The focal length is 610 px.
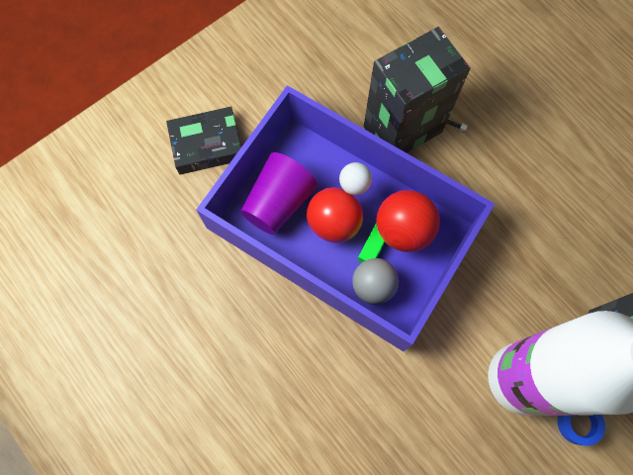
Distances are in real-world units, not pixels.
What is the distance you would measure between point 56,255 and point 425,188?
0.49 meters

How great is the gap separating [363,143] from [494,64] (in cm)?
25.0

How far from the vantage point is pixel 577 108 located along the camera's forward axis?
0.85m

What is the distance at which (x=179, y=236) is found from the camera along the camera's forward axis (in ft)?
2.63

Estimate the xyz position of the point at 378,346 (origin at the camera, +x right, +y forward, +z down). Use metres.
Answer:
(0.077, 0.760, 0.136)

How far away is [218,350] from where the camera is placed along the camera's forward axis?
2.489 ft

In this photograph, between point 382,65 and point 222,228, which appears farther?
point 222,228

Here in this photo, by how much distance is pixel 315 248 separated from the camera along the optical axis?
79.3cm

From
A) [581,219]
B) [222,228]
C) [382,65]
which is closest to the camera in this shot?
[382,65]

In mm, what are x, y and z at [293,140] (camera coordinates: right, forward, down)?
(-32, 837, -134)

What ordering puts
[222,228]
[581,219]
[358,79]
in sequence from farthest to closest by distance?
1. [358,79]
2. [581,219]
3. [222,228]

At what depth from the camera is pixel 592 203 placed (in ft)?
2.67

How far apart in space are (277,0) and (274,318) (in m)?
0.47

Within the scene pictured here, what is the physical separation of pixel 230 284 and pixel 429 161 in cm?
31.5

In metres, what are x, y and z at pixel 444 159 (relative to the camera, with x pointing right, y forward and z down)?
(0.175, 0.832, -0.106)

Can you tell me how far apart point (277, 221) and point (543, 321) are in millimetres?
358

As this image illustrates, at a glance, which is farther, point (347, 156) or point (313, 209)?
point (347, 156)

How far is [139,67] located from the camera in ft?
5.60

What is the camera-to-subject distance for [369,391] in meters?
0.74

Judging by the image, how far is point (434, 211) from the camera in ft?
2.37

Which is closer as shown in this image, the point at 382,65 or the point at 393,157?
the point at 382,65

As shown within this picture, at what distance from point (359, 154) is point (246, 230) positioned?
0.18 meters

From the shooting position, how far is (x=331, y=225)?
73.6 centimetres
